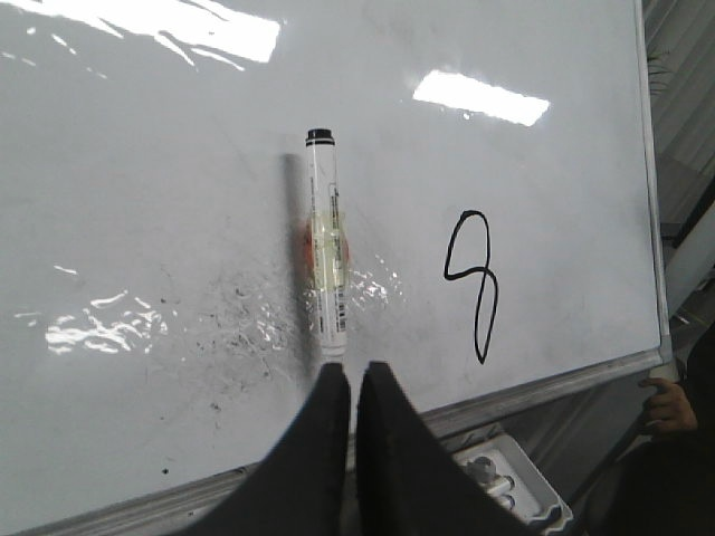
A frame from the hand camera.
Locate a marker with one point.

(326, 245)

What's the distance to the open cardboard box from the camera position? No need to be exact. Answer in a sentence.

I can't see the open cardboard box here.

